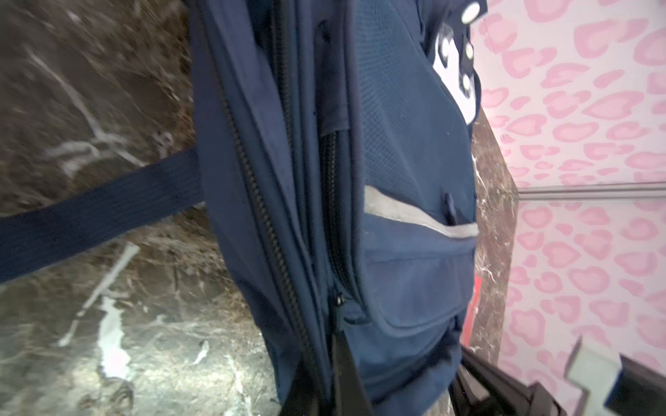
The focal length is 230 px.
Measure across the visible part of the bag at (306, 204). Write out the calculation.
Actual size ≈ 34.2 cm
Edges: (82, 195), (475, 211)
Apparent size = sqrt((475 - 82)^2 + (211 - 195)^2) = 393 px
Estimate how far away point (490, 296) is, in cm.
57.5
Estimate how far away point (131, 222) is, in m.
0.138
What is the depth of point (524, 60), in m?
0.442
